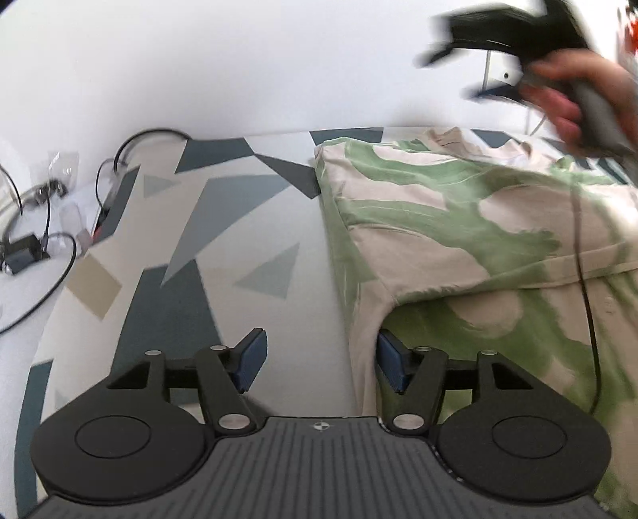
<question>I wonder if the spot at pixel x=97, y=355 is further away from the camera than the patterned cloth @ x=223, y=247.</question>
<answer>Nope.</answer>
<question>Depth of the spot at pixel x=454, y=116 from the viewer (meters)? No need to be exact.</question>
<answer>0.40 m.</answer>
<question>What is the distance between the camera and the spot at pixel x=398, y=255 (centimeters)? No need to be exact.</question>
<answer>20 cm.</answer>
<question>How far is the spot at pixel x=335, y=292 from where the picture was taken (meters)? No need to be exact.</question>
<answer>0.21 m.</answer>
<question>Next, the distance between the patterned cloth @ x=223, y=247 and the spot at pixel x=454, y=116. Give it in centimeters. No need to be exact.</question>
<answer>40 cm.</answer>
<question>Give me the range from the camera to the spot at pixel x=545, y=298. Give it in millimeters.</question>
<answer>178 mm.</answer>
